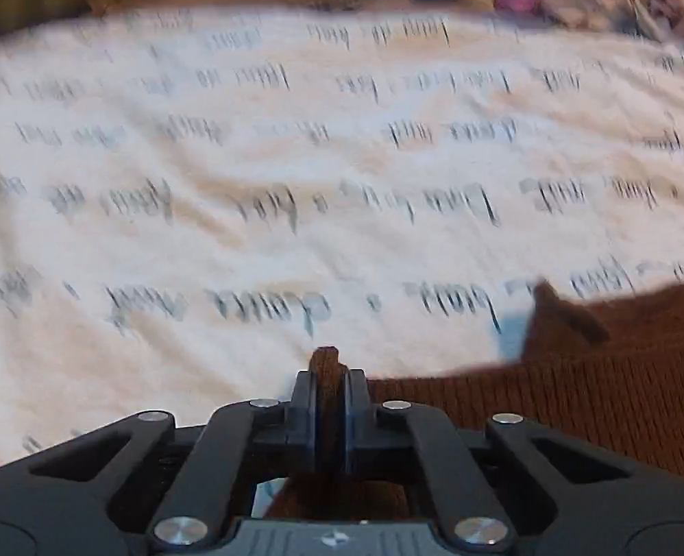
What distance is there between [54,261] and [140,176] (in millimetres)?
70

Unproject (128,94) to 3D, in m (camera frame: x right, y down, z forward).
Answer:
(-0.140, -0.120, 0.299)

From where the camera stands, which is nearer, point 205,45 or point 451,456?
point 451,456

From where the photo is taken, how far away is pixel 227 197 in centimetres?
23.7

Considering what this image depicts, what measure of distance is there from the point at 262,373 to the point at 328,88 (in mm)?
215

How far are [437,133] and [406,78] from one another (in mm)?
68

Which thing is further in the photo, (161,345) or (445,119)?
(445,119)

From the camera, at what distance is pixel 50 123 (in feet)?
0.892

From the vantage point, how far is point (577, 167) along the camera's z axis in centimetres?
27.9

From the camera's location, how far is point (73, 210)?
21.8 cm

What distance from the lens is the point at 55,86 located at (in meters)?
0.307

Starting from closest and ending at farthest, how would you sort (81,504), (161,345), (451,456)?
(81,504) < (451,456) < (161,345)

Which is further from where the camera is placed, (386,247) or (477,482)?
(386,247)

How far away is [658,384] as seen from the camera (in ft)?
0.479

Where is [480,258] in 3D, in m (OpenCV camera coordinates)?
(0.063, -0.008, 0.225)

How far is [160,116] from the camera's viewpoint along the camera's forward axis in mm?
281

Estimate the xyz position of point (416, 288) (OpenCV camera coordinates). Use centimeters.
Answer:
(3.1, 0.5, 20.9)

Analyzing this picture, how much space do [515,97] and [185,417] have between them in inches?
11.70

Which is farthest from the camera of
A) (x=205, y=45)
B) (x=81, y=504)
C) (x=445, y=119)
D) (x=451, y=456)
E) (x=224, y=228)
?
(x=205, y=45)

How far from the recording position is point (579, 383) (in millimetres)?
148

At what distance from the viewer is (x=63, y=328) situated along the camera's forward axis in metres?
0.171

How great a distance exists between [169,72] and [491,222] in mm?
238

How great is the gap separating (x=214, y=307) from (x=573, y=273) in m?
0.161
